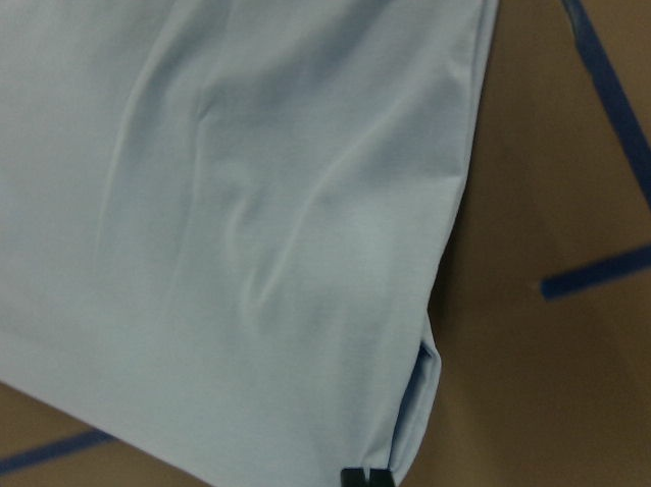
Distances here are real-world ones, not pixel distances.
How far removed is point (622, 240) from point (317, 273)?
0.443 ft

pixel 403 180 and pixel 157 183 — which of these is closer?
pixel 403 180

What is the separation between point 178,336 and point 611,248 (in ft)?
0.71

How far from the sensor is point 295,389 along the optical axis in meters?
0.22

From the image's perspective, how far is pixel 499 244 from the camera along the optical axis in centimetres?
21.7

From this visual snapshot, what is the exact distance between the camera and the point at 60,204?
27.7cm

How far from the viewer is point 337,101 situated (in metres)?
0.24

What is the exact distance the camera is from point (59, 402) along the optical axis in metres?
0.27

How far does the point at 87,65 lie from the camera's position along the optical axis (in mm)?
275

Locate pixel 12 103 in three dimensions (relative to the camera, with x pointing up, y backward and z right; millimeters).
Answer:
(86, -289, -192)

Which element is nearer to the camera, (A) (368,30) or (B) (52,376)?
(A) (368,30)

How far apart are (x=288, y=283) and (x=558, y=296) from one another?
124 mm

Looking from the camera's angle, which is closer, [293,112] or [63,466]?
[293,112]

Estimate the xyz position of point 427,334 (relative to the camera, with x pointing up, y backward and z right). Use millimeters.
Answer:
(-38, -194, 42)

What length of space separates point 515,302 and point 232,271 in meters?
0.14

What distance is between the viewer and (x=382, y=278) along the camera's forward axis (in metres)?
0.21

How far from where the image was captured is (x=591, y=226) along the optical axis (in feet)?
0.68

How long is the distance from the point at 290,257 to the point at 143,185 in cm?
9.8

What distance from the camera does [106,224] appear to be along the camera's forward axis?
26.9 cm

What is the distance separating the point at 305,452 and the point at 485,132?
16.9cm

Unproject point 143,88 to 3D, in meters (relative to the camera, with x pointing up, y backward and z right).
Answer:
(0.088, -0.266, -0.103)
